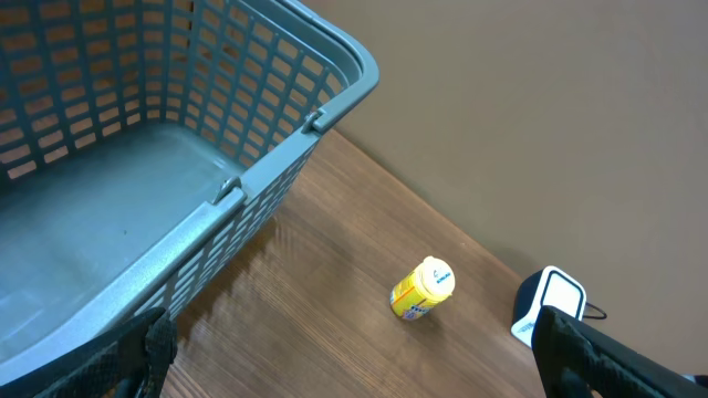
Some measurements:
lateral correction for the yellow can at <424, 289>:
right
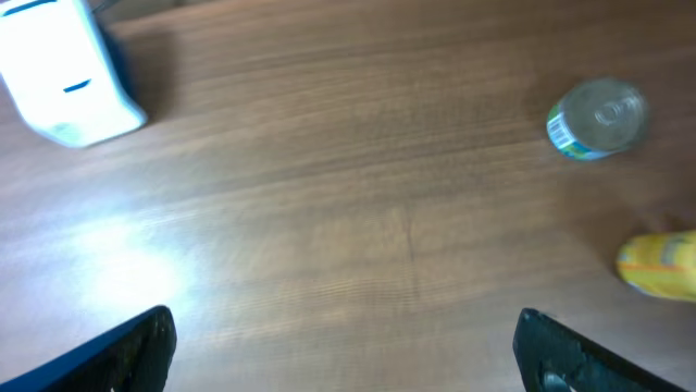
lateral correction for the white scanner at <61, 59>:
left
